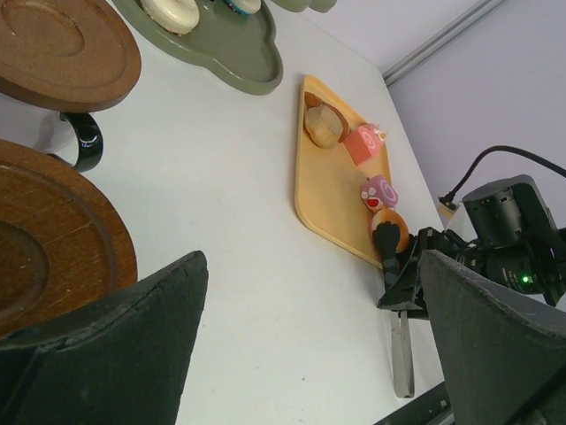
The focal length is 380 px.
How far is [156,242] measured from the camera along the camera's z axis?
0.333 meters

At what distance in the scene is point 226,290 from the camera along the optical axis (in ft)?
1.180

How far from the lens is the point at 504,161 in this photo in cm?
76.7

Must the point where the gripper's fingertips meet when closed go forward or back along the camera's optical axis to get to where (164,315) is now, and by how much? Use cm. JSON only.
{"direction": "back", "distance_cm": 3.9}

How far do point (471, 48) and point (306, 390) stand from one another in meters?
0.837

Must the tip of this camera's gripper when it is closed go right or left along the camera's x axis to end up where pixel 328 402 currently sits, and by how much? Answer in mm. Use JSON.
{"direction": "right", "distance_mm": 34}

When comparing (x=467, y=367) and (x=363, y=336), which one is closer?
(x=467, y=367)

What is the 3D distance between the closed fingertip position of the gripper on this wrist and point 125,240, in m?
0.090

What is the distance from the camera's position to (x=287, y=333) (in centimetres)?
38.5

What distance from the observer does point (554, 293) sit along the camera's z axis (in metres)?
0.349

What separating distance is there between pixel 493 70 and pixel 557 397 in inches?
35.99

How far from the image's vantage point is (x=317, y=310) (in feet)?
1.400

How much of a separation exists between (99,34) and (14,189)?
0.147 meters

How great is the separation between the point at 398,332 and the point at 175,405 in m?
0.438

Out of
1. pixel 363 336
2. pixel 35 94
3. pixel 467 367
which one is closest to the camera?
pixel 467 367

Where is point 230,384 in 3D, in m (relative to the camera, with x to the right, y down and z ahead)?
(-0.043, 0.144, 0.320)

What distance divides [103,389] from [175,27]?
44.4 cm

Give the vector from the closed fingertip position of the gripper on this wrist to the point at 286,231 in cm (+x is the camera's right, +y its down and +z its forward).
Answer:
(-0.6, 0.4, 30.1)

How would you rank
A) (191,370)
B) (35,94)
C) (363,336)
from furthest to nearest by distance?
(363,336) → (191,370) → (35,94)

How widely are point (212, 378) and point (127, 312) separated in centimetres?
25.0

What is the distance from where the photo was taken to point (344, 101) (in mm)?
721

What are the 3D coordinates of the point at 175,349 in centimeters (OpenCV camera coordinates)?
(-3.2, 4.1, 11.7)

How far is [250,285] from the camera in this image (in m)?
0.380

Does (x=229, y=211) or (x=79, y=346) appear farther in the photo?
(x=229, y=211)

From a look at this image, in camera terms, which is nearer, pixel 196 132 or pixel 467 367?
pixel 467 367

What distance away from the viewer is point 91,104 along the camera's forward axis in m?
0.234

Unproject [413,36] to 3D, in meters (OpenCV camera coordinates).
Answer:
(0.309, -0.416, 0.872)
